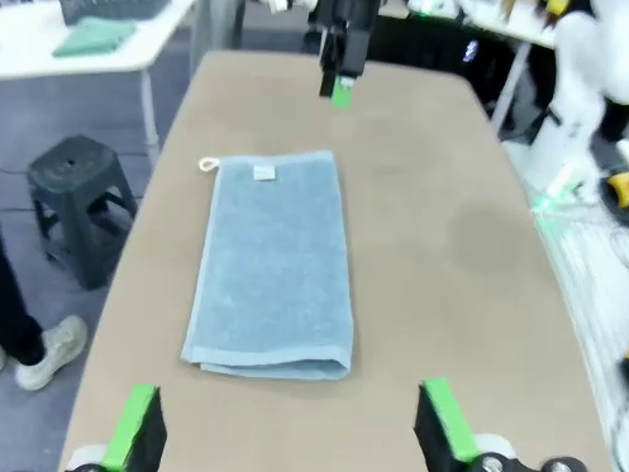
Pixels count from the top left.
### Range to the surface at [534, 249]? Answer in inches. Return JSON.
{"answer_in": 25.0}

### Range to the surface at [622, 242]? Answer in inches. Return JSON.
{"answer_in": 35.4}

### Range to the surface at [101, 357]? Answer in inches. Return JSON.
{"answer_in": 17.3}

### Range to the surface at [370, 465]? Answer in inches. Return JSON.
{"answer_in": 15.6}

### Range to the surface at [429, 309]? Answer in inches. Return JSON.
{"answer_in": 21.1}

